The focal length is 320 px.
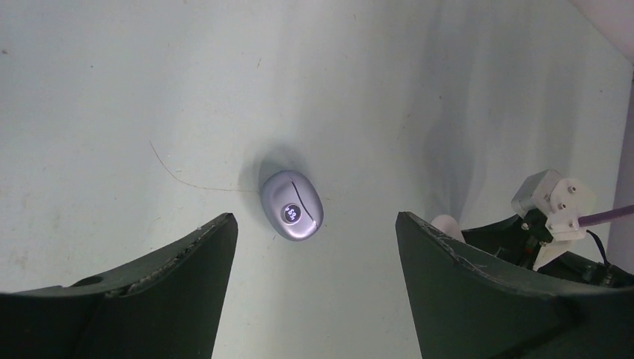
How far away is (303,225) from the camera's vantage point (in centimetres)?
28.2

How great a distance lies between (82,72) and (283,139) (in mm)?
152

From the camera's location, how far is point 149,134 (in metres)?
0.236

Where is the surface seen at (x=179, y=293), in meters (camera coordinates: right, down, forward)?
(-0.039, 0.031, 0.088)

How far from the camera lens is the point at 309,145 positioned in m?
0.304

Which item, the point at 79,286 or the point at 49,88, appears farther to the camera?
the point at 49,88

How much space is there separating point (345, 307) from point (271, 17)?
290 millimetres

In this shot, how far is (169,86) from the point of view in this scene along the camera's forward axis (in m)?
0.241

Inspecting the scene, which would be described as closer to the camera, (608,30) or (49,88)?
(49,88)

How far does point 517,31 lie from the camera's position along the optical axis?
464 millimetres

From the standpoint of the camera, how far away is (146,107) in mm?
234

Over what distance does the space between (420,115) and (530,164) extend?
255mm

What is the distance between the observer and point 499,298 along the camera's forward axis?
2.49 inches

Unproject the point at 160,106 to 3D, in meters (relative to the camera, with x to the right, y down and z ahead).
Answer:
(-0.118, -0.055, 0.239)

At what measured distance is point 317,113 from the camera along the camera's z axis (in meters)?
0.306

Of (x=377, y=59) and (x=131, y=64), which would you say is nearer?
(x=131, y=64)

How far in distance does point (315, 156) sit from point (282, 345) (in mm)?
181
